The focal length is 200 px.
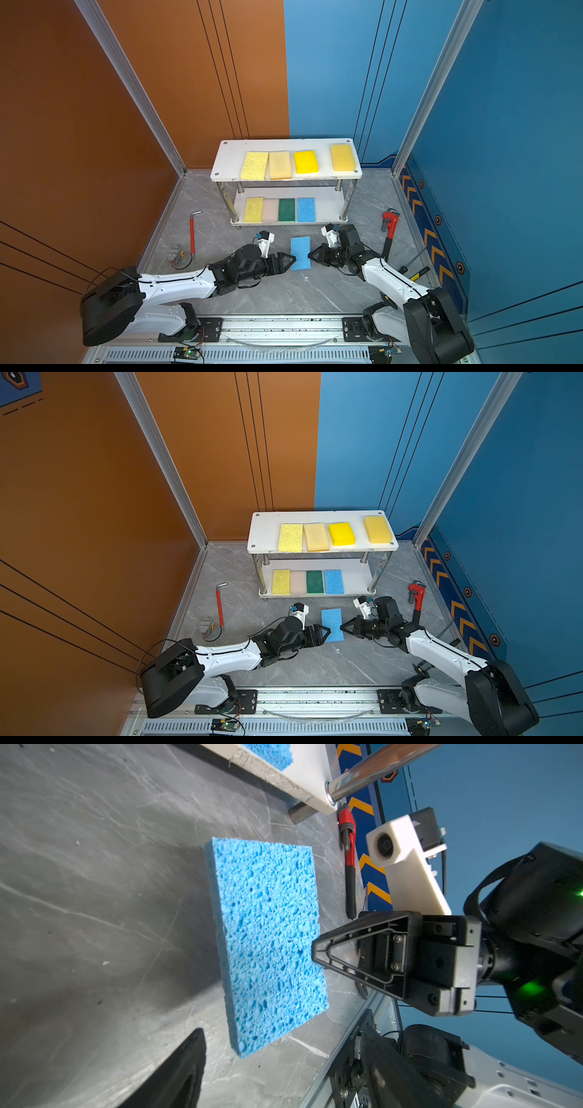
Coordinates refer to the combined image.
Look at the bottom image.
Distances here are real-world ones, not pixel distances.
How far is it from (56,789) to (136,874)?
56mm

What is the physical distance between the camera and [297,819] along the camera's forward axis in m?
0.314

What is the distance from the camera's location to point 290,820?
0.316 metres

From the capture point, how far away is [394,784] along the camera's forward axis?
545 mm

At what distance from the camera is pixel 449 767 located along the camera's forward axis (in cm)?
47.8

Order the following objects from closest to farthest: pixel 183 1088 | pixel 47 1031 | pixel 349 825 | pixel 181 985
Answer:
pixel 183 1088 < pixel 47 1031 < pixel 181 985 < pixel 349 825

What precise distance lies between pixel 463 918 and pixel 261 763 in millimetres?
194

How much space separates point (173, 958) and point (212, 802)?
0.148m

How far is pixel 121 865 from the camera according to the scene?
0.138 m

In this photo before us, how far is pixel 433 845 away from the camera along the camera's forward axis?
17.7cm

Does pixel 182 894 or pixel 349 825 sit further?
pixel 349 825

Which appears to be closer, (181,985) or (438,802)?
(181,985)

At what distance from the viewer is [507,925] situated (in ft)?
0.579

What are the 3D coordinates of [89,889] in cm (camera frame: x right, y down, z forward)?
(-11.8, -1.9, 12.3)

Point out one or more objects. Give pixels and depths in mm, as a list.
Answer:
- thin blue sponge (268, 939): 141 mm

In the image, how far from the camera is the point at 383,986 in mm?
173

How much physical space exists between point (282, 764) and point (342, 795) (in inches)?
4.95

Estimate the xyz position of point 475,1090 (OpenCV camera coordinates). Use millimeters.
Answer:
(233, 192, 250)
